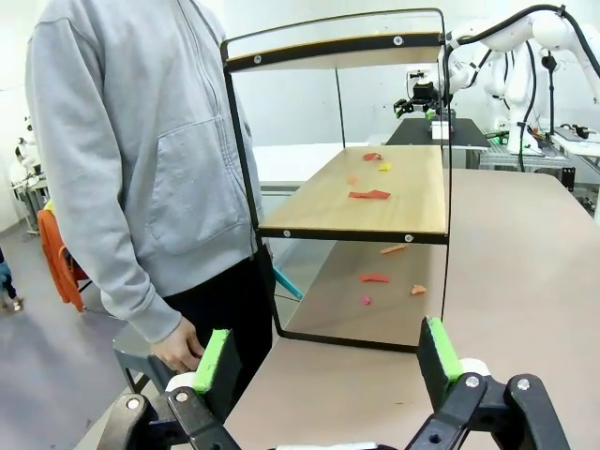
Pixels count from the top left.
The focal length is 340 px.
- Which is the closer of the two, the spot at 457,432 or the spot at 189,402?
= spot at 457,432
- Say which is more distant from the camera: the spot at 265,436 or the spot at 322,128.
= spot at 322,128
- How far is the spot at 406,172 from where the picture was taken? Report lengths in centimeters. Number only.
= 47.9
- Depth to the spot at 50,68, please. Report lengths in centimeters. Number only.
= 32.6
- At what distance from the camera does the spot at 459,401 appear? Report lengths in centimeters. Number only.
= 7.9
